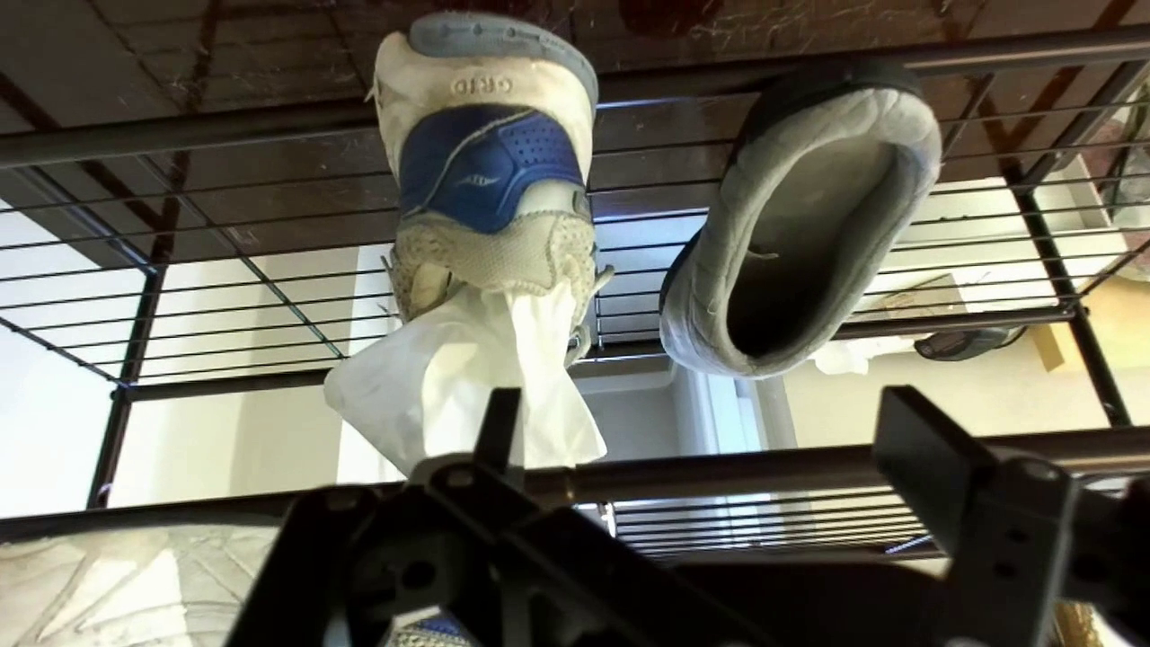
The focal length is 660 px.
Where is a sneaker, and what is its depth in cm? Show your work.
Pixel: (485, 93)
Edges: (400, 193), (585, 180)
Size in the image = sqrt((585 - 400)**2 + (193 - 180)**2) = 185 px
True size ~ 6.6 cm
Distance = focal length * true size / size in the image = 660 * 6.6 / 185 = 23.5 cm
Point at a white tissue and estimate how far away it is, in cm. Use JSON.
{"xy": [409, 389], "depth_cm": 25.1}
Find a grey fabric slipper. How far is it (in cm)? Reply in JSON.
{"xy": [832, 167], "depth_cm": 28.9}
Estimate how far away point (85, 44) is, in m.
0.43
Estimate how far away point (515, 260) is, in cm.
21.6
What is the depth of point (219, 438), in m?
1.19
